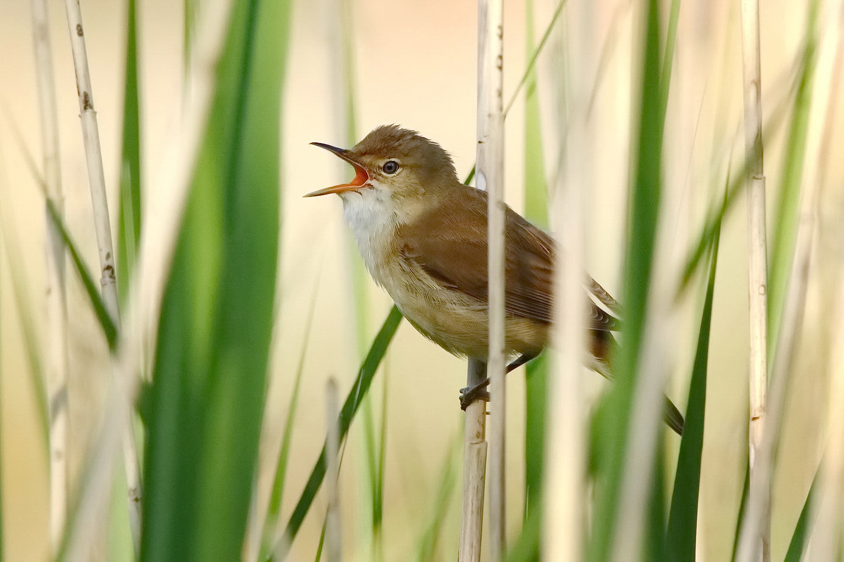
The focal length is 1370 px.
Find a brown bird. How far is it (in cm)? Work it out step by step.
Position in the image: (454, 253)
Edge pixels: (316, 145), (679, 432)
Size in the image = sqrt((679 - 316)^2 + (432 - 145)^2) = 463 px
Real size ≈ 12.2 cm
Depth = focal length * real size / size in the image = 1370 * 12.2 / 463 = 36.1 cm
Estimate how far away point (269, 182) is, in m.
0.223
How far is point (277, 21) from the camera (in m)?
0.227
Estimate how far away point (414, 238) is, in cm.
36.5
